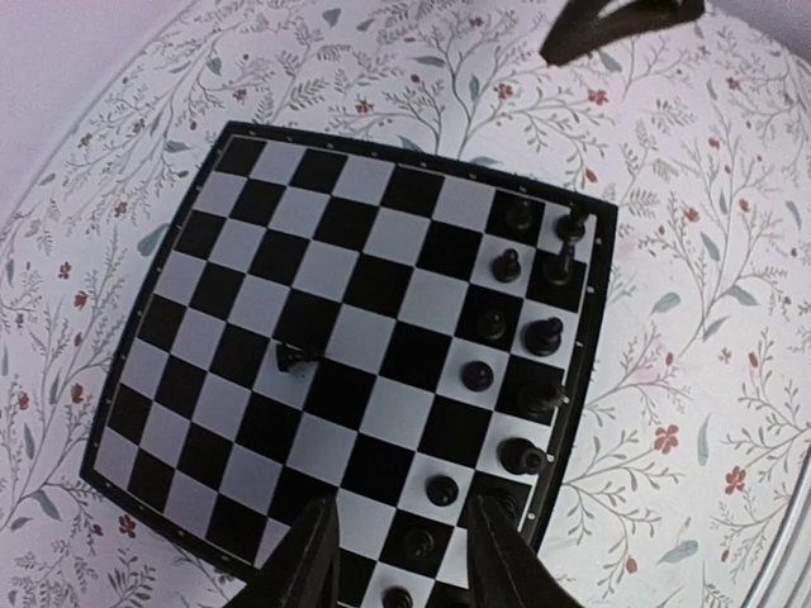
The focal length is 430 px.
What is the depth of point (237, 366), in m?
0.233
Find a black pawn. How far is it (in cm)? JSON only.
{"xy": [504, 266], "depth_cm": 22.6}
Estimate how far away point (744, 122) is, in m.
0.273
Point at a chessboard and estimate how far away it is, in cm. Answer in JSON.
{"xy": [364, 323], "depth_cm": 23.3}
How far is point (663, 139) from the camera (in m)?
0.272
